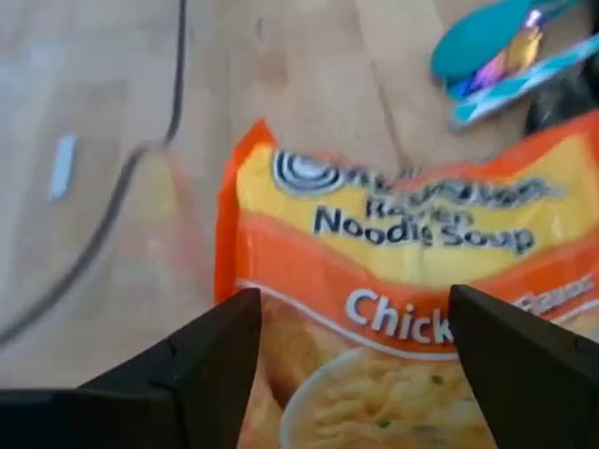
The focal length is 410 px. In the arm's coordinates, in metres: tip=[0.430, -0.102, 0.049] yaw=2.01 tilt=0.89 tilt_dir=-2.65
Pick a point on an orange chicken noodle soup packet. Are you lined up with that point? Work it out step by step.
Orange chicken noodle soup packet: pixel (423, 250)
Going straight down, the gripper lands at: (351, 299)
Gap right in the image ≈ 0.020 m
Gap up in the image ≈ 0.013 m
Image right, in the arm's axes = (cos(yaw), sin(yaw)) = (cos(2.01), sin(2.01)) = (-0.425, 0.905)
Image up, in the arm's axes = (-sin(yaw), cos(yaw)) = (-0.905, -0.425)
Move = gap right × image right + gap up × image up = 0.020 × (-0.425, 0.905) + 0.013 × (-0.905, -0.425) = (-0.020, 0.013) m
Target = tip + move = (0.430, -0.102) + (-0.020, 0.013) = (0.410, -0.089) m
Distance to move = √((-0.020)² + 0.013²) = 0.024 m
Lined up (within 0.02 m)? 0.024 ≥ 0.02, so no
